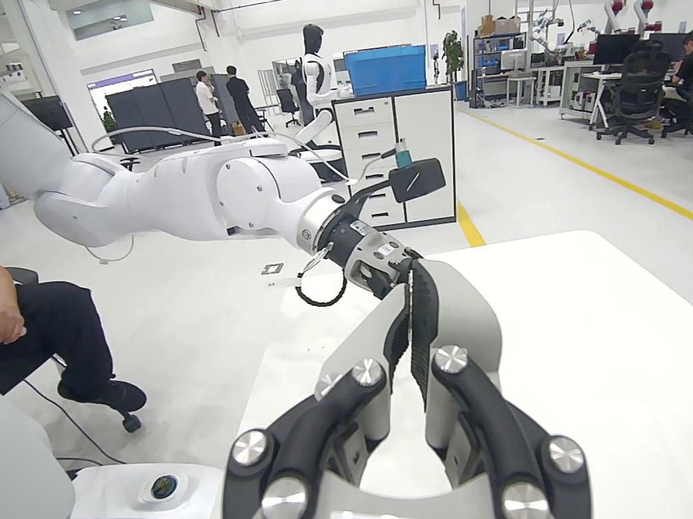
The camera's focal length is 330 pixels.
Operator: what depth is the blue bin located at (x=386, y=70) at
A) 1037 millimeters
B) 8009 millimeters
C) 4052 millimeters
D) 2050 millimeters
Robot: D) 2050 millimeters
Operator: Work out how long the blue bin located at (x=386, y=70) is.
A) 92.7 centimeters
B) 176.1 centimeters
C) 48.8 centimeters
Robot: C) 48.8 centimeters
